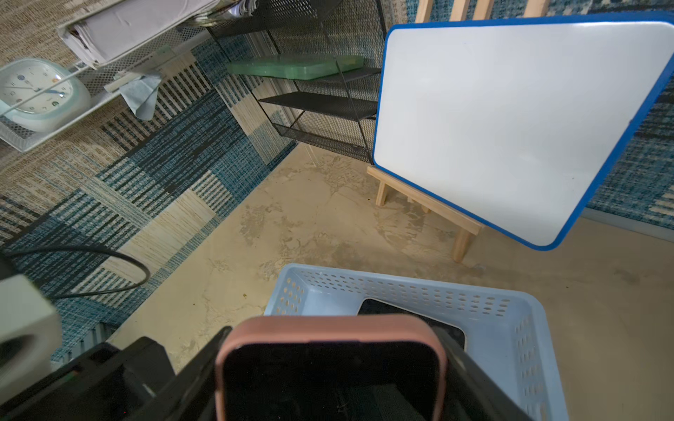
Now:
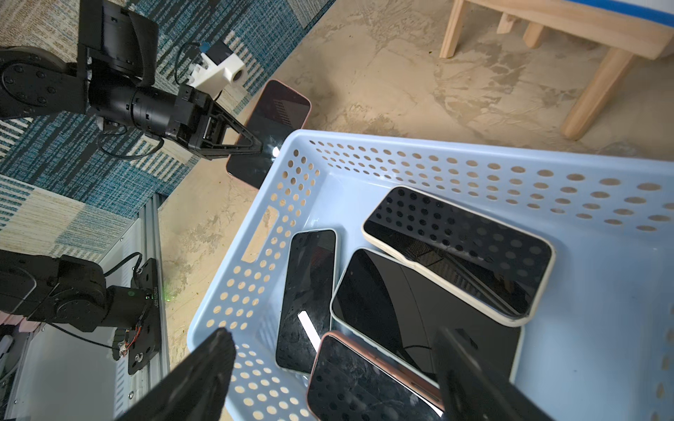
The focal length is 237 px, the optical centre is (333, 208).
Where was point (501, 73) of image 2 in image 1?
[413, 218]
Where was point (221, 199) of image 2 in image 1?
[197, 321]
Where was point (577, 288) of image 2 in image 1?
[481, 355]
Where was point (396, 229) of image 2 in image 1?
hidden
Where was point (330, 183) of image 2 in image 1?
[311, 295]
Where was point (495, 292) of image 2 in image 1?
hidden
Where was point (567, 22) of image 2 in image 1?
[439, 211]
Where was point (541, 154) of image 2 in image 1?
[445, 284]
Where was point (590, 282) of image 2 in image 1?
[486, 350]
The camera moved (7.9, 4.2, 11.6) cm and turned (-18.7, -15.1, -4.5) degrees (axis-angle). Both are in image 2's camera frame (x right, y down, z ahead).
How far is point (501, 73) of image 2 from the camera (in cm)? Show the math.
Match in image 1: (413, 218)
Lens distortion: small, but non-square pixels can throw off triangulation
Depth by eye ≈ 28.1 cm
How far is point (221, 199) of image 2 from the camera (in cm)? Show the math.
Match in image 1: (197, 321)
Lens distortion: small, but non-square pixels can throw off triangulation
Depth by eye ≈ 48.4 cm
